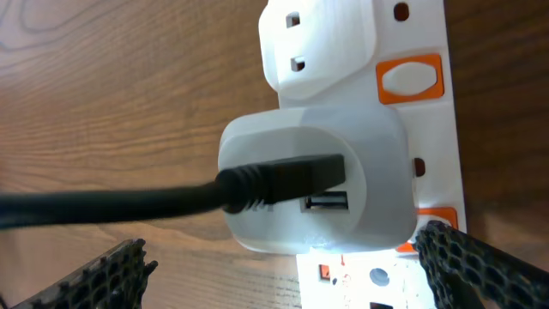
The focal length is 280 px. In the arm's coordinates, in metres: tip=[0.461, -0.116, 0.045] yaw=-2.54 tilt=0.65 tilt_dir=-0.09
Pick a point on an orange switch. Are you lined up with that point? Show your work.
Orange switch: pixel (397, 69)
Where the gripper would land, going straight down: (271, 255)
Gap right in the picture ≈ 0.036 m
Gap up in the picture ≈ 0.064 m
Picture right, in the arm's axes = (cos(yaw), sin(yaw)) = (cos(-2.54), sin(-2.54)) = (-0.824, -0.566)
Picture up, in the arm's axes = (-sin(yaw), cos(yaw)) = (0.566, -0.824)
Move = gap right × picture right + gap up × picture up = 0.036 × (-0.824, -0.566) + 0.064 × (0.566, -0.824) = (0.007, -0.073) m
Target = tip + move = (0.461, -0.116) + (0.007, -0.073) = (0.468, -0.189) m
Distance to move = √(0.007² + (-0.073)²) = 0.073 m
Lined up (within 0.02 m)? 0.073 ≥ 0.02, so no
